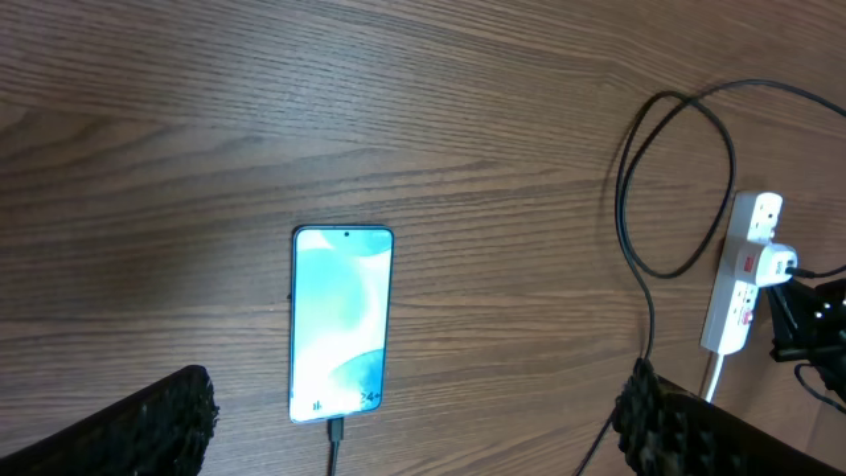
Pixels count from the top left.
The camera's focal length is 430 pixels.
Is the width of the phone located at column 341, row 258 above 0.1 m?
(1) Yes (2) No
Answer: 2
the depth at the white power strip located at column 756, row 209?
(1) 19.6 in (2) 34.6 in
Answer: 1
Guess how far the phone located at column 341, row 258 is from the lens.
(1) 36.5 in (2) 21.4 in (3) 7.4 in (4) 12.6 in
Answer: 4
